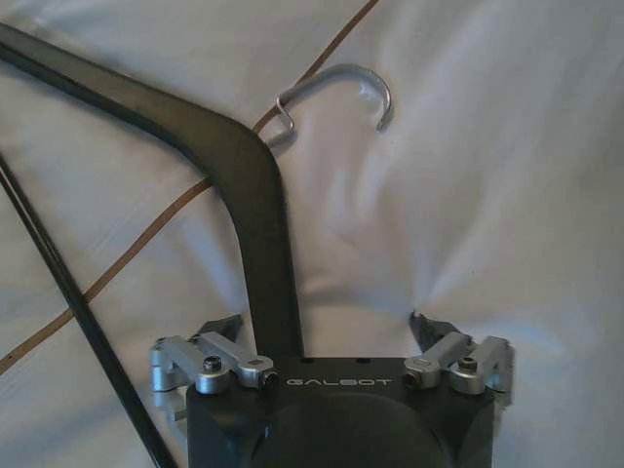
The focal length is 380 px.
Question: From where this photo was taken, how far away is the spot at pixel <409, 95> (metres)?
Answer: About 0.208m.

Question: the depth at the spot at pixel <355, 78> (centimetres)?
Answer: About 21.2cm.

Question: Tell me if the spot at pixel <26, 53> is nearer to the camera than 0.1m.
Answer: No.

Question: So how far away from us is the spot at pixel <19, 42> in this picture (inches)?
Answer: About 10.0in.

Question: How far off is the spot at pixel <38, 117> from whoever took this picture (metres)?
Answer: About 0.237m.

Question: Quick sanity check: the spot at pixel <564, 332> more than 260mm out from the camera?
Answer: No.

